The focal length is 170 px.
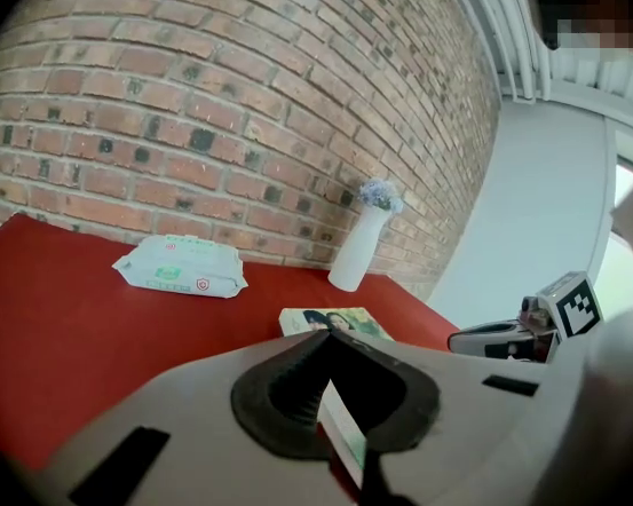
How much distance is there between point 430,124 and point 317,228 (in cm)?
61.2

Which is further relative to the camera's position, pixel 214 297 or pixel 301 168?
pixel 301 168

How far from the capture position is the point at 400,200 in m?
0.380

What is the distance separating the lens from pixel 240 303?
0.879ft

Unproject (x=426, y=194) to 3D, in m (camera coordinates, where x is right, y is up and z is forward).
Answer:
(0.484, 0.260, 0.656)

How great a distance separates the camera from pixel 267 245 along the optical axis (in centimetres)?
42.3

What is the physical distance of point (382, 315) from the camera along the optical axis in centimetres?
40.7

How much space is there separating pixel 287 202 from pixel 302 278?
193 mm

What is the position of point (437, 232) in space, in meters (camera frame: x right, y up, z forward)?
(0.710, 0.114, 0.877)

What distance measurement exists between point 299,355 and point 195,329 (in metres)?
0.193

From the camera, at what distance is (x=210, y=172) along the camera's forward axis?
290mm

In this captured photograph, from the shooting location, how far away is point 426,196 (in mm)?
662

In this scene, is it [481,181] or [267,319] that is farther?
[481,181]

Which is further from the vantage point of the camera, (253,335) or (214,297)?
(214,297)

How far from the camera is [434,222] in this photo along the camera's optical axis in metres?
0.802

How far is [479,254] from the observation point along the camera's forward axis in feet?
3.499

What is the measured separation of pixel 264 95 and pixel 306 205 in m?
0.262

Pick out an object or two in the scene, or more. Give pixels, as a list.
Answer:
- book (339, 321)
